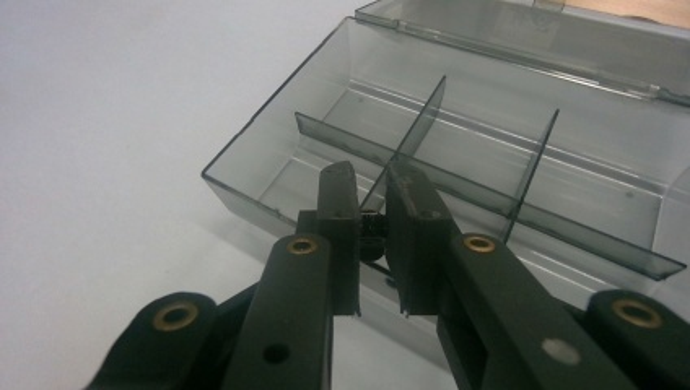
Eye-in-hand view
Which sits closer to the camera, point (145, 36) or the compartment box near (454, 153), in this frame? compartment box near (454, 153)
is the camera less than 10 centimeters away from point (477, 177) No
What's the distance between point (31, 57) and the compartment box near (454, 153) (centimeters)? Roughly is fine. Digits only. 34
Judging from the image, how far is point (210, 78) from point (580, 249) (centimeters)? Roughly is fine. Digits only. 24
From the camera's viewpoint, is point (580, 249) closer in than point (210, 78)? Yes
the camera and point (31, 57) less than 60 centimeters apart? Yes
